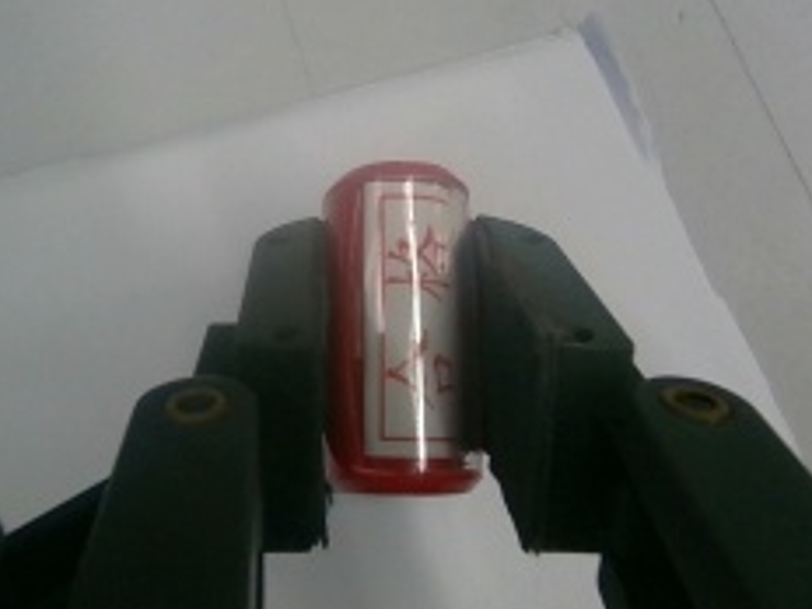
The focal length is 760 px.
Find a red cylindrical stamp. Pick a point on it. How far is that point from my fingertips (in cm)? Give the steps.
Where the fingertips would meet: at (390, 299), depth: about 11.2 cm
Red cylindrical stamp: at (397, 201), depth: about 10.3 cm
Forward = object depth - fingertip depth = 10.3 - 11.2 = -0.9 cm
Right of the fingertips: about 0.0 cm
Down from the fingertips: about -1.4 cm
Straight-line distance = sqrt(forward^2 + right^2 + down^2) = sqrt((-0.9)^2 + 0.0^2 + (-1.4)^2) = 1.7 cm
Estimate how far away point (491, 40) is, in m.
0.163
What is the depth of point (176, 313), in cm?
14.3
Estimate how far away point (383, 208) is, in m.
0.103
